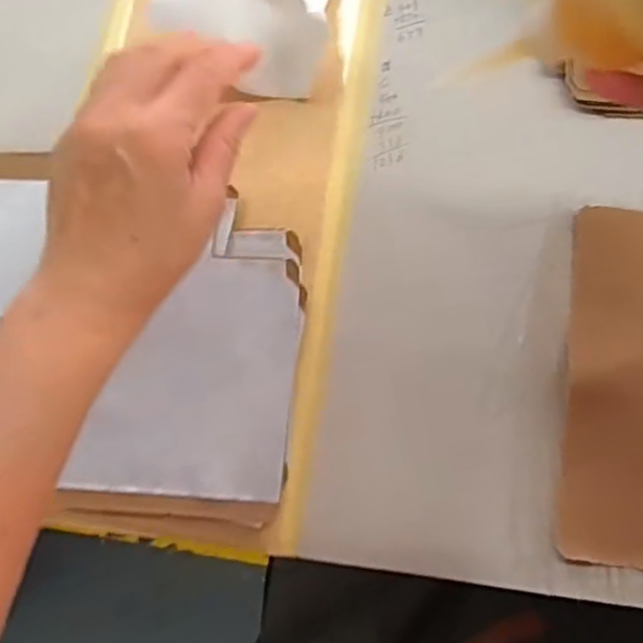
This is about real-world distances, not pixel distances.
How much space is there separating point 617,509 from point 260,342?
208 mm

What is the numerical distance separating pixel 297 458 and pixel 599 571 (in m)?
0.165

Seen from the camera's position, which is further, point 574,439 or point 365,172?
point 365,172

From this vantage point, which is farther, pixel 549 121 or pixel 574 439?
pixel 549 121

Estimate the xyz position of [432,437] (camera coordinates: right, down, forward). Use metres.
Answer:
(0.062, 0.059, 0.365)

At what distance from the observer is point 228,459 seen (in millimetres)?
377

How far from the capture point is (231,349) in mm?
385

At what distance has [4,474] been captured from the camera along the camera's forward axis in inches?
10.67

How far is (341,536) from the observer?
37.1 cm

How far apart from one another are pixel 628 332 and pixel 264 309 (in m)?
0.204

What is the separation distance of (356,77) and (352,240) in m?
0.107

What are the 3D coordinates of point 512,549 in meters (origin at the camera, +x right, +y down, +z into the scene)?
(0.101, 0.114, 0.355)

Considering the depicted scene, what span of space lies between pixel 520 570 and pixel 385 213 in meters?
0.205

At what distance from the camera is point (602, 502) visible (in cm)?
34.9

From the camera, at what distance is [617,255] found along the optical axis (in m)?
0.360

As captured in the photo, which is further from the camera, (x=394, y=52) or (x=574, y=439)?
(x=394, y=52)

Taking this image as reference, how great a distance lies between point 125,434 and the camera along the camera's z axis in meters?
0.390

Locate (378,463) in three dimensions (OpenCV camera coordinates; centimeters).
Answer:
(3.3, 7.3, 36.9)

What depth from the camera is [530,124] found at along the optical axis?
393mm

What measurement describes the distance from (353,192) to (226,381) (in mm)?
131

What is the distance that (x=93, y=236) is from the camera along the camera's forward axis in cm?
27.9
